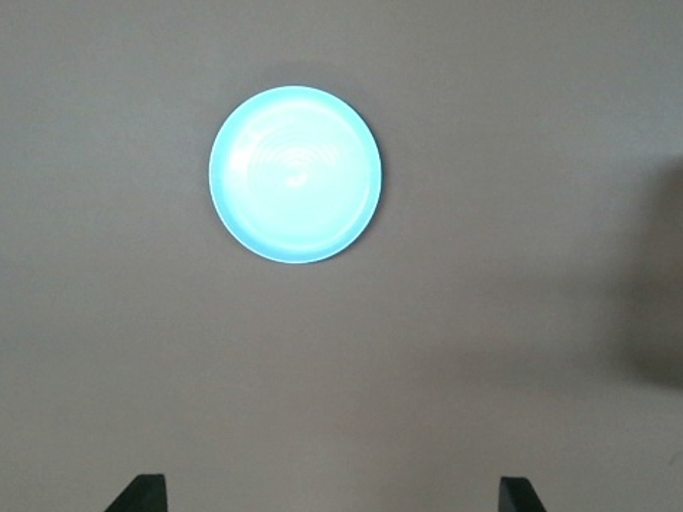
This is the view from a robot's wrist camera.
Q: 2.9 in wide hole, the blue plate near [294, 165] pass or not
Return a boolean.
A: false
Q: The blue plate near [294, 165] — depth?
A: About 23.9 in from the camera.
